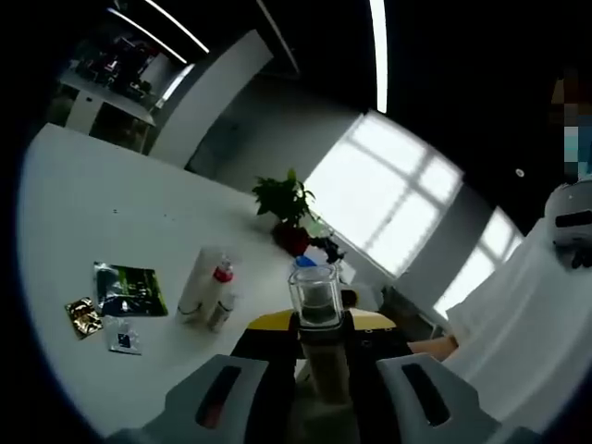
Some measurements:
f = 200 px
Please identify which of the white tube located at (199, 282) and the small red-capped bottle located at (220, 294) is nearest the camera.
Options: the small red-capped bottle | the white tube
the white tube
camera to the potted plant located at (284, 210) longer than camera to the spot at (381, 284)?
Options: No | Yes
No
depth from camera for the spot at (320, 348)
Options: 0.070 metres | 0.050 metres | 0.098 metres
0.098 metres
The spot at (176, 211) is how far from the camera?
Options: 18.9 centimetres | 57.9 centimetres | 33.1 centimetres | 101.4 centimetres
57.9 centimetres
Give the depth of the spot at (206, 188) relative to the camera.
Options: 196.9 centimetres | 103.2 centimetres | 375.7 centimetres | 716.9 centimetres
103.2 centimetres
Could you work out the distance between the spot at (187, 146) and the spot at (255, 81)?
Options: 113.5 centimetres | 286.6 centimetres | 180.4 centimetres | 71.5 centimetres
180.4 centimetres
